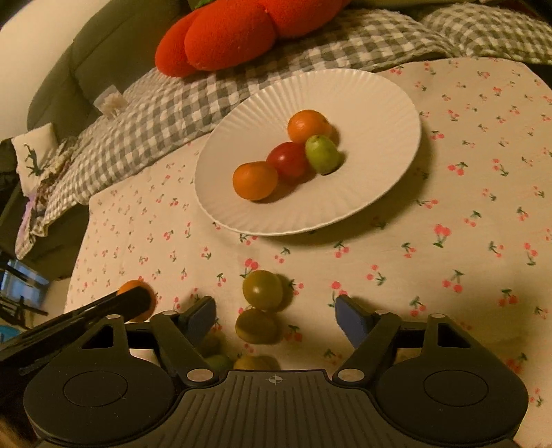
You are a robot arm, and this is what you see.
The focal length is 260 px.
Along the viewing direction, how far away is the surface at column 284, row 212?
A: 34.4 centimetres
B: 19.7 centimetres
B
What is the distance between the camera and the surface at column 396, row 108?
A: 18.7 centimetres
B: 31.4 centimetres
A
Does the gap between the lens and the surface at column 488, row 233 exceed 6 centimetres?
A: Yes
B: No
A
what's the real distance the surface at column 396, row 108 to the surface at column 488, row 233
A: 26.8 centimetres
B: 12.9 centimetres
B
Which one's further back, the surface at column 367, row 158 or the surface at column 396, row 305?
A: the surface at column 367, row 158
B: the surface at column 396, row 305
A
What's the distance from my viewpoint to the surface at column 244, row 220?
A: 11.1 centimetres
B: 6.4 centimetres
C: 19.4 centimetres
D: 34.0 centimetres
C
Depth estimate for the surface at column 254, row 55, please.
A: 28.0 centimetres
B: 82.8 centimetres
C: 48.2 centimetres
A
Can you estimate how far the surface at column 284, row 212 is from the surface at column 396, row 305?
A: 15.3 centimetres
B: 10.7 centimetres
B
